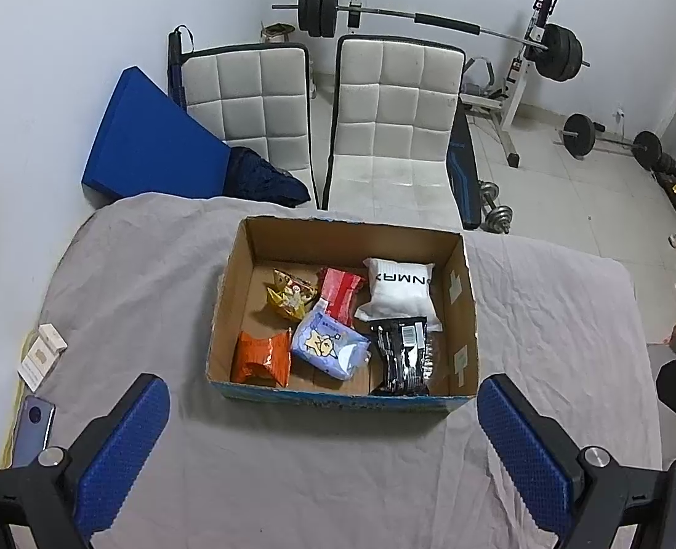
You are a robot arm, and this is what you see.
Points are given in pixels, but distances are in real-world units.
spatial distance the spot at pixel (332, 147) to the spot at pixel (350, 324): 844mm
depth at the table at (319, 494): 444mm
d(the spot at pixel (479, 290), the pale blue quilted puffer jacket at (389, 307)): pale blue quilted puffer jacket not visible
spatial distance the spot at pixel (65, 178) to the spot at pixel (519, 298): 875mm
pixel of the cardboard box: (467, 304)
